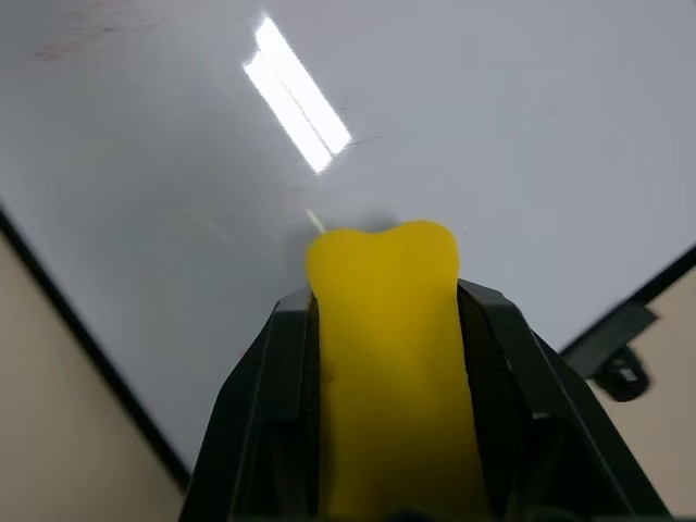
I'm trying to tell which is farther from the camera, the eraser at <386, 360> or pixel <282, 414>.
The eraser at <386, 360>, I'd say.
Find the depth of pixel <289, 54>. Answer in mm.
Somewhere near 116 millimetres.
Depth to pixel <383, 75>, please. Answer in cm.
About 12 centimetres.
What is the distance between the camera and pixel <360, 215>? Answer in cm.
The camera is 12 centimetres from pixel <360, 215>.
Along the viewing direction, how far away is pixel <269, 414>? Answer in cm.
Around 6 centimetres.
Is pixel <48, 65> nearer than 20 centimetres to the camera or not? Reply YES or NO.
YES
